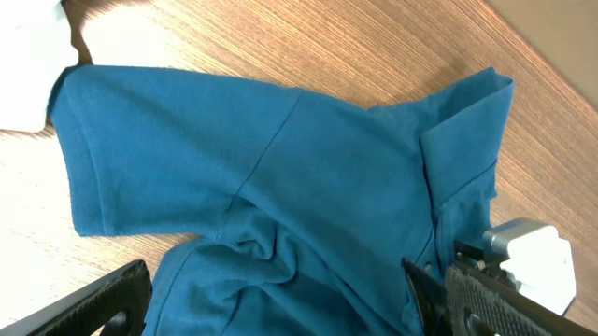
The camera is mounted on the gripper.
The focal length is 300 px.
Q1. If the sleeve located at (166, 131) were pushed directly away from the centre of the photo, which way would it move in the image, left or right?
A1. left

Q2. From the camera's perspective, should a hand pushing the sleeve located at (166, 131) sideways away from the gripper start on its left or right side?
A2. right

